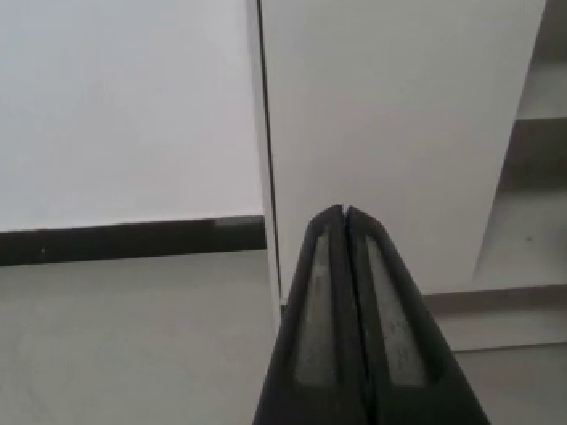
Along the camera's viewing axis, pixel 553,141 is 78.7 centimetres out.
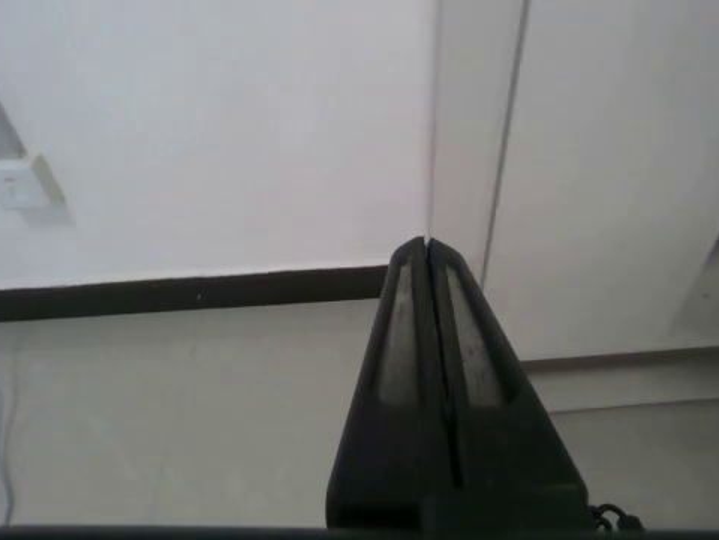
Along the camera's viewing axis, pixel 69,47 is 54.5 centimetres out.
